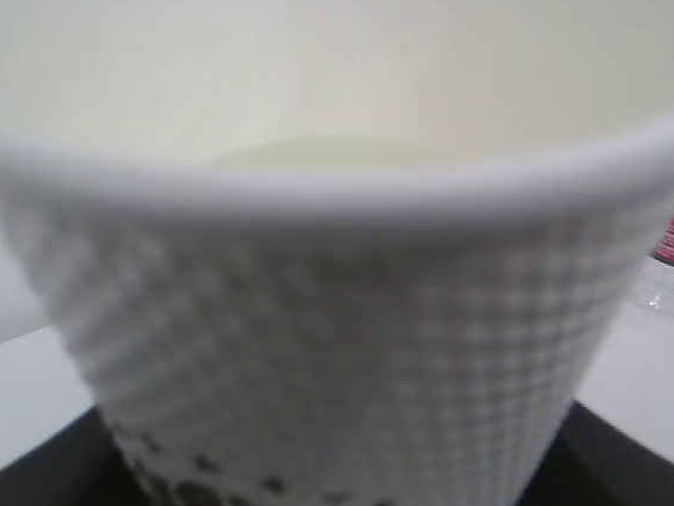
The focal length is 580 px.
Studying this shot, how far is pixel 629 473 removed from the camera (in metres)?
0.07

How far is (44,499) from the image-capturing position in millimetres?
67

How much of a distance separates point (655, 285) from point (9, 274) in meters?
0.41

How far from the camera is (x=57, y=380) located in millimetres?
324

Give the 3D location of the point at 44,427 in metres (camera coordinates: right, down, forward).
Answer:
(-0.149, 0.089, 0.297)

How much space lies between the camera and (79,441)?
0.256 ft

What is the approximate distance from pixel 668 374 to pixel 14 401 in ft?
1.18

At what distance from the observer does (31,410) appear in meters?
0.31

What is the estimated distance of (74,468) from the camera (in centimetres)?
7.3

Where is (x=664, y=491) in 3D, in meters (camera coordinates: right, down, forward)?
(0.039, 0.028, 0.070)

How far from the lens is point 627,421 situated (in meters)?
0.31

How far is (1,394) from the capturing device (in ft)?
1.04

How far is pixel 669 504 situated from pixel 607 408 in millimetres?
272

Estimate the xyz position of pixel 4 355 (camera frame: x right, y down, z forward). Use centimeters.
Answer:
(-19.6, 6.0, 34.1)

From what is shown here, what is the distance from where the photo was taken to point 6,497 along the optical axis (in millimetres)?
67
